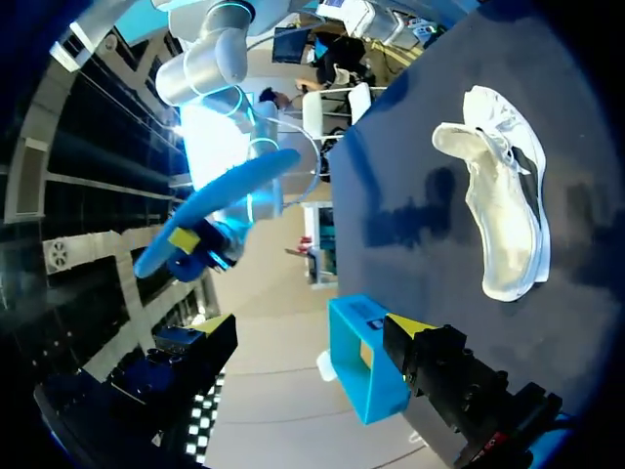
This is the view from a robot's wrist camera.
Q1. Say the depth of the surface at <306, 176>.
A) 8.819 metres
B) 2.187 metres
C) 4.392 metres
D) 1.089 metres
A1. B

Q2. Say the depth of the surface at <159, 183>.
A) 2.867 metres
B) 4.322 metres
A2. B

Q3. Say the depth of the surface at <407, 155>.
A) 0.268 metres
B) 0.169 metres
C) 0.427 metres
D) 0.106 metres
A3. C

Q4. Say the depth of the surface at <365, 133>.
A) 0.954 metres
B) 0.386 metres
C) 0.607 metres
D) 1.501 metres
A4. C

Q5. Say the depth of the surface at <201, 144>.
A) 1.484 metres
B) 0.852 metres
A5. A

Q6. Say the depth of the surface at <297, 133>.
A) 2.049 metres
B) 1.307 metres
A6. A

